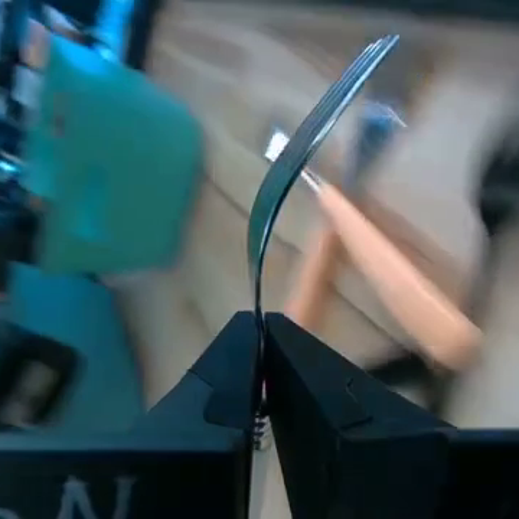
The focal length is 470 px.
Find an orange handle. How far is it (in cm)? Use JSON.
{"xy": [436, 323], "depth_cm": 17.1}
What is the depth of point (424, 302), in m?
0.176
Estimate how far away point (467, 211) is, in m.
0.184
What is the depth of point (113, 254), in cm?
40.5
